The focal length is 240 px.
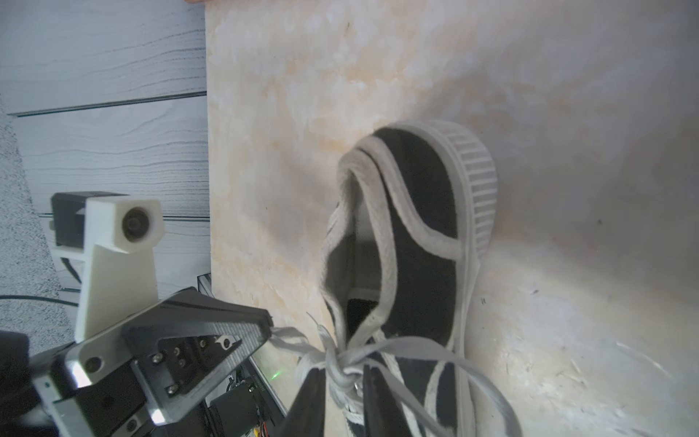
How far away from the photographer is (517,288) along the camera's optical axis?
13.0 centimetres

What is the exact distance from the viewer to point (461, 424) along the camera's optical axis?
0.439ft

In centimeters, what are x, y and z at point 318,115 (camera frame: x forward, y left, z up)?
(21.9, 2.4, 9.6)

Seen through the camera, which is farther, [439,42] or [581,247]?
[439,42]

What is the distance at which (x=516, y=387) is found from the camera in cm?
13.6

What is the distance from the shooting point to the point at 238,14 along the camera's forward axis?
0.293 meters

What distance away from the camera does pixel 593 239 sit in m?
0.107

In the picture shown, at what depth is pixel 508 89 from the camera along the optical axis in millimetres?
120

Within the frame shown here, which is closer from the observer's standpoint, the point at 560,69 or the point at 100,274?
the point at 560,69

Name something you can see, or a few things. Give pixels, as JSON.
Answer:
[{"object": "lace crossing", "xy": [342, 363]}]

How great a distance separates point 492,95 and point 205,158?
1.644 ft

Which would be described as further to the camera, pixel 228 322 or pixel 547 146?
pixel 228 322

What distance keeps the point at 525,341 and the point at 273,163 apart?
0.874 feet

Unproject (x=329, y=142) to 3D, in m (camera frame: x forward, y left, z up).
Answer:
(0.213, 0.013, 0.072)

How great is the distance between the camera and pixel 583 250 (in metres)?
0.110

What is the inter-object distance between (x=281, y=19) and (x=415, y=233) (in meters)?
0.256

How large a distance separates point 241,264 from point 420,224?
0.356m

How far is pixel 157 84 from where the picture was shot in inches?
15.76
